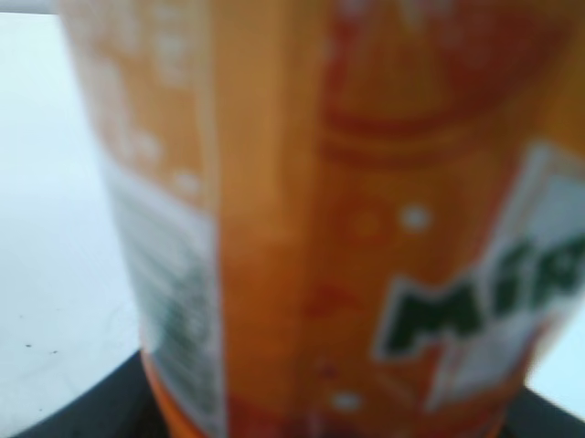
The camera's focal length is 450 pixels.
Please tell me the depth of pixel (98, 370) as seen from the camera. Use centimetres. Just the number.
16.8
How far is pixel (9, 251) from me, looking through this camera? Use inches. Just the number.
8.5
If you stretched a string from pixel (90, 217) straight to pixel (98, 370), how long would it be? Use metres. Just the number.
0.094
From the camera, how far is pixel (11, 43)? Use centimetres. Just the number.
43.5
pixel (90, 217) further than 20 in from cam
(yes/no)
No
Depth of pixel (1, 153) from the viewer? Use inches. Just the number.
11.1
